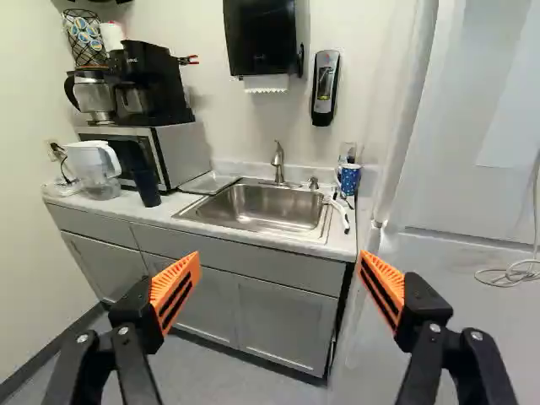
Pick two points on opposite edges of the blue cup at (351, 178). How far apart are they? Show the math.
Real span ≈ 14.2 cm
Edges: (351, 164), (351, 195)
Span in the image = 195 − 164 = 31 px
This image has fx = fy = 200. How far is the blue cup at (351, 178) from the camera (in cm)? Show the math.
Depth = focal length × real span ÷ span in the image = 200 × 14.2 ÷ 31 = 91.6 cm
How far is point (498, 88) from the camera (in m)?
0.26
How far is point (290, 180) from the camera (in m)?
1.12
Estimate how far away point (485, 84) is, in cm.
25.7
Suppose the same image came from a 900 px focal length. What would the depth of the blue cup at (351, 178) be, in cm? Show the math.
Depth = focal length × real span ÷ span in the image = 900 × 14.2 ÷ 31 = 412.3 cm
